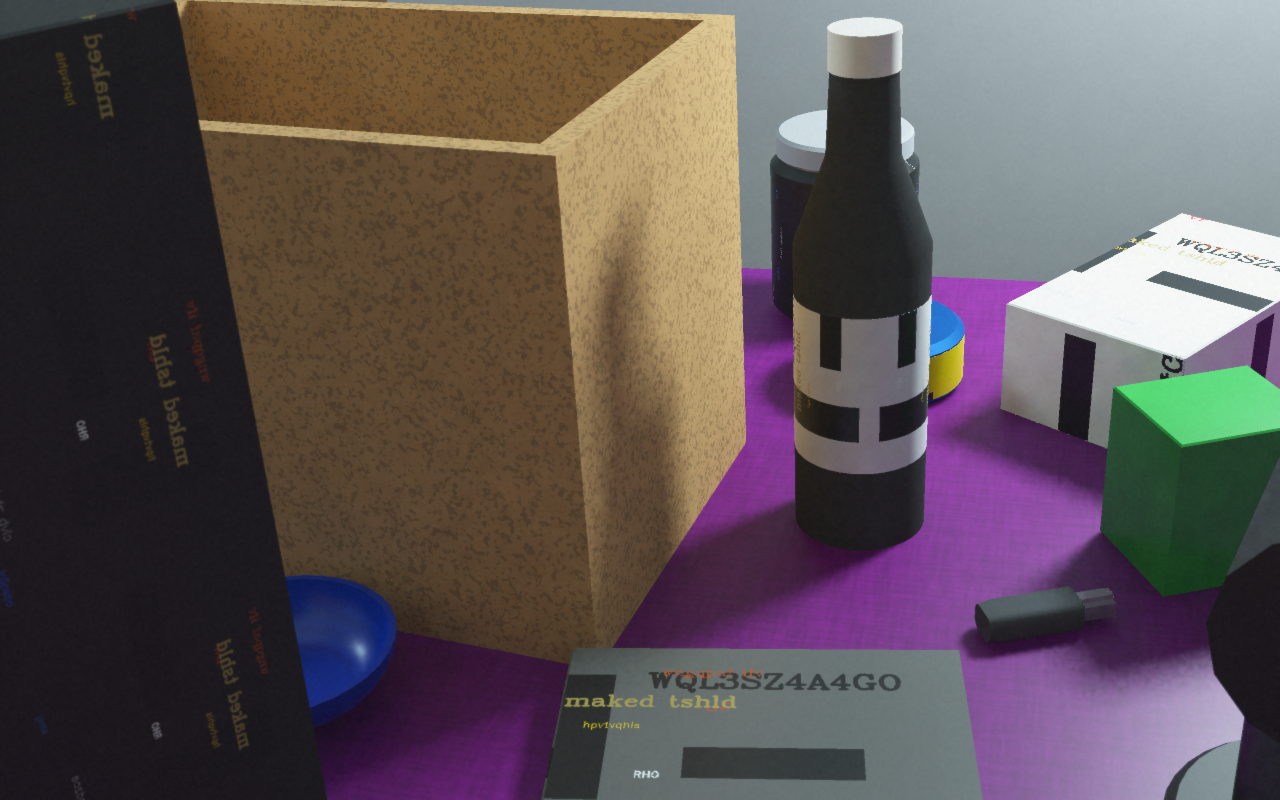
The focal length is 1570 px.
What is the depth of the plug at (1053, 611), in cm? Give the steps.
Real size: about 5.9 cm
Opposite edges: (976, 624), (1114, 601)
Apparent size = sqrt((1114 - 976)^2 + (624 - 601)^2) = 140 px
Distance from the camera = focal length * real size / apparent size = 1570 * 5.9 / 140 = 66.2 cm
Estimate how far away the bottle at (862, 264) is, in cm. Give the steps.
Real size: about 23.5 cm
Opposite edges: (862, 18), (862, 549)
Apparent size = 549 - 18 = 531 px
Distance from the camera = focal length * real size / apparent size = 1570 * 23.5 / 531 = 69.5 cm
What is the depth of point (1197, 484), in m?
0.642
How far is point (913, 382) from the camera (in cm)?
68.0
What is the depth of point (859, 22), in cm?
63.9
